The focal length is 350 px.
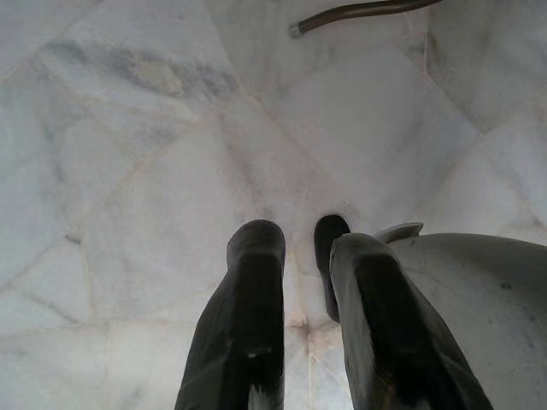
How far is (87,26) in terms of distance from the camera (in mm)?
708

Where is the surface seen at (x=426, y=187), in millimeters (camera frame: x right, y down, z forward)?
(290, -35, 681)

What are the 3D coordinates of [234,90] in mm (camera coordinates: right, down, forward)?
(-81, -226, 690)

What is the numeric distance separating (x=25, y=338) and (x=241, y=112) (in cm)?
59.5

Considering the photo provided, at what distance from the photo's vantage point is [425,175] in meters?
0.683

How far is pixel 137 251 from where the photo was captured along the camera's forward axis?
67.4 cm

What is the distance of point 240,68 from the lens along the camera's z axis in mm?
694

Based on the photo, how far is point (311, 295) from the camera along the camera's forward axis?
671mm

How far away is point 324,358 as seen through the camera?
0.667m

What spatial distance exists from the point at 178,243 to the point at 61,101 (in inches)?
14.36

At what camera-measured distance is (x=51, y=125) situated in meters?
0.688

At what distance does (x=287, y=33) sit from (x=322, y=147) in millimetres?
241

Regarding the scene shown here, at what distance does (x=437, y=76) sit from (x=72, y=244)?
78.5cm

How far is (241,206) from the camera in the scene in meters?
0.678

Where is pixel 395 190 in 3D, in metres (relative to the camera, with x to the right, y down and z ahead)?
(0.230, -0.028, 0.680)

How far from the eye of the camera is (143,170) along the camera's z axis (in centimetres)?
68.0

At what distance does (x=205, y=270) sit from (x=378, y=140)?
16.40 inches

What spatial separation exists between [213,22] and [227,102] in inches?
6.63
